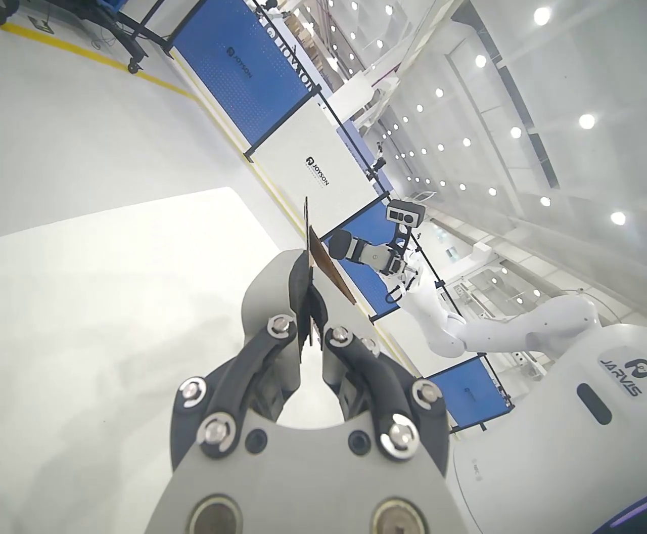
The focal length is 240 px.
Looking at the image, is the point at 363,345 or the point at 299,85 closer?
the point at 363,345

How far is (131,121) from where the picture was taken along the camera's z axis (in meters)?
1.510

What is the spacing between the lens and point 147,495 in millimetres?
208

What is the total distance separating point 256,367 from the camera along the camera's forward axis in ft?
0.252

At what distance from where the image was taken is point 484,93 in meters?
4.477

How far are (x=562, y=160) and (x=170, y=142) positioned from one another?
20.025 feet

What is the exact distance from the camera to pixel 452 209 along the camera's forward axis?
7199 millimetres

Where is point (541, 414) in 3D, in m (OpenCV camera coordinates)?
(0.396, 0.244, 0.378)

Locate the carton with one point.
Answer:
[329, 267]

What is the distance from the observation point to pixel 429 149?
6760 millimetres

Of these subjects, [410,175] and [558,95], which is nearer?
[558,95]

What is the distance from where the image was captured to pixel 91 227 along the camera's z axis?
30.5 centimetres

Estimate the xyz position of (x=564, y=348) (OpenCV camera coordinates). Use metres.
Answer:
(0.532, 0.160, 0.465)

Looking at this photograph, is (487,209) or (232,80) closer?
(232,80)

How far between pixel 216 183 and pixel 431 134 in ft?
21.917

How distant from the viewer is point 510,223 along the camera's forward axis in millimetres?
5881

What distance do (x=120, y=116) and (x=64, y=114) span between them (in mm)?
412

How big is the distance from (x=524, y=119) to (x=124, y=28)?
6.154 meters
